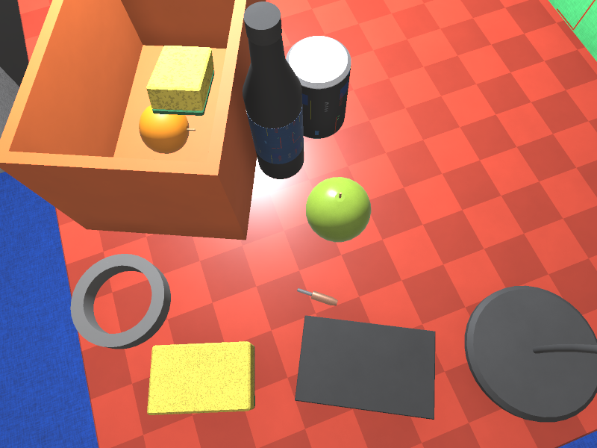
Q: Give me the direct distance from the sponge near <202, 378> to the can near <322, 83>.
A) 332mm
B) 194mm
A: A)
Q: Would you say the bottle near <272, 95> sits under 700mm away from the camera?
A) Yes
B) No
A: A)
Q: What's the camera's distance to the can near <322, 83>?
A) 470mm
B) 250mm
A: A)
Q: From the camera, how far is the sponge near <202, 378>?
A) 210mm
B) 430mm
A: B)
